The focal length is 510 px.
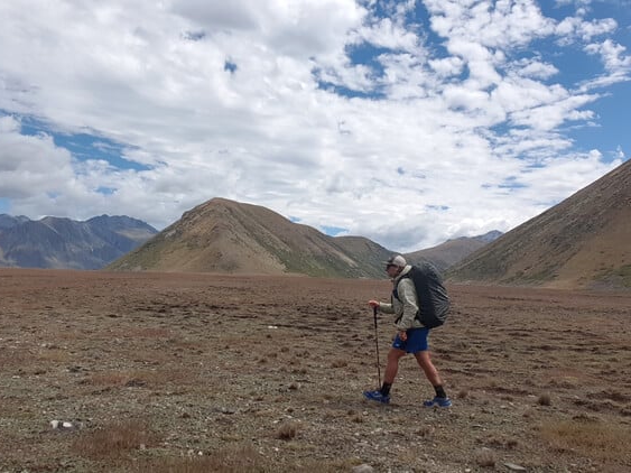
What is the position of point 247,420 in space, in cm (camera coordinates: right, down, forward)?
(-124, 335, 921)

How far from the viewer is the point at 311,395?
11.5 metres

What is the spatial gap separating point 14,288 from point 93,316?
1964 cm

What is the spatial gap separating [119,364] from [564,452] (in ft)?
36.2

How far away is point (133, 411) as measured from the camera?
938 cm

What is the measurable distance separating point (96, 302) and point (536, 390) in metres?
27.4

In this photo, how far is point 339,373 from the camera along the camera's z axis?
14.3m

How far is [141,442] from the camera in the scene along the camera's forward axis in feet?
24.8

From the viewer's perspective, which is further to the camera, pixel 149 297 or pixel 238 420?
pixel 149 297

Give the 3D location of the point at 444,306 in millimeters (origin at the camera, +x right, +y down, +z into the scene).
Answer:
(2617, 1430, 10479)

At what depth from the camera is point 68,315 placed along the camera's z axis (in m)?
24.7

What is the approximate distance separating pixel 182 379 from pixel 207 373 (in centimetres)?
99

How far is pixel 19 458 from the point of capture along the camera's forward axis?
6740 millimetres

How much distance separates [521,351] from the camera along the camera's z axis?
2010 centimetres

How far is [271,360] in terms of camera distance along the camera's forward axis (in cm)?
1594

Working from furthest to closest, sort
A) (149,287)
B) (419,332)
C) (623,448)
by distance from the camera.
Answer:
(149,287) > (419,332) > (623,448)

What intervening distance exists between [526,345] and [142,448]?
1839cm

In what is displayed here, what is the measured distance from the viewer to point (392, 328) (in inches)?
1039

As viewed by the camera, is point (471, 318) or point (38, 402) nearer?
point (38, 402)

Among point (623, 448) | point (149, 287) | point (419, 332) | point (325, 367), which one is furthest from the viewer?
point (149, 287)

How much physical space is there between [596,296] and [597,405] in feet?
250

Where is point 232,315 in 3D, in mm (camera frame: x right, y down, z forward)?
(-4723, 4501, 28837)

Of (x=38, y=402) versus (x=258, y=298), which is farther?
(x=258, y=298)
